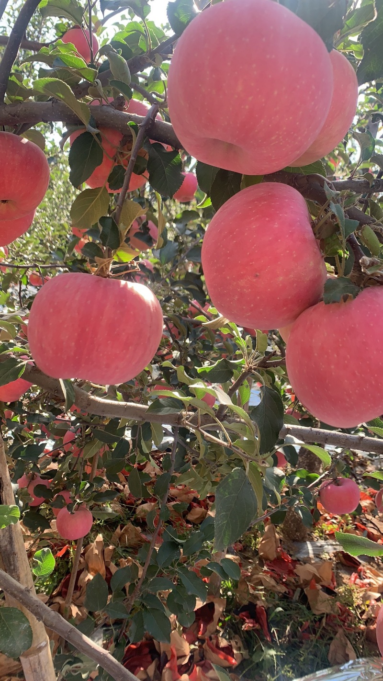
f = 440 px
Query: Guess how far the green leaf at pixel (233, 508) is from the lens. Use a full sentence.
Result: Seen from the camera, the green leaf at pixel (233, 508) lies at a depth of 34.3cm.
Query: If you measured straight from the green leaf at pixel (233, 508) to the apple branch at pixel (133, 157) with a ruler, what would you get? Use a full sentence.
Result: The segment joining the green leaf at pixel (233, 508) and the apple branch at pixel (133, 157) has a length of 26.6cm.
